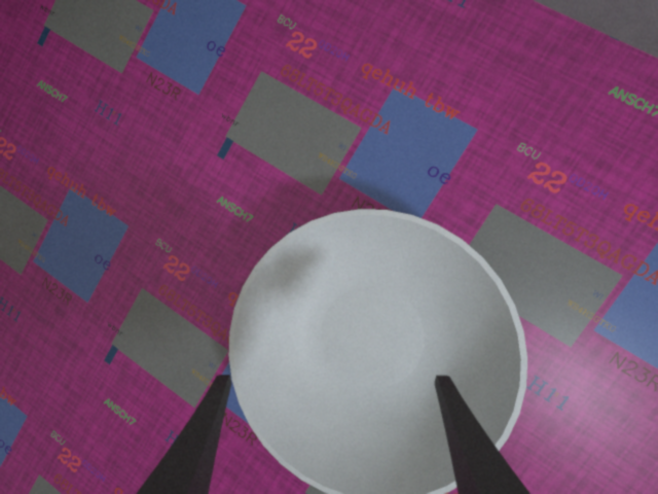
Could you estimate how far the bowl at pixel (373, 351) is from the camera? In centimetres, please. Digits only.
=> 22.4
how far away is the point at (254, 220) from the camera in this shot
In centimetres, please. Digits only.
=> 24.2
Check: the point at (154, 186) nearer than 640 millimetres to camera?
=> Yes
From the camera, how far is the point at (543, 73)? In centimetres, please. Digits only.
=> 20.7
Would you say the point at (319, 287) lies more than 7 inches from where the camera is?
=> Yes
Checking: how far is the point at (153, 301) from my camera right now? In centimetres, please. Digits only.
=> 25.7
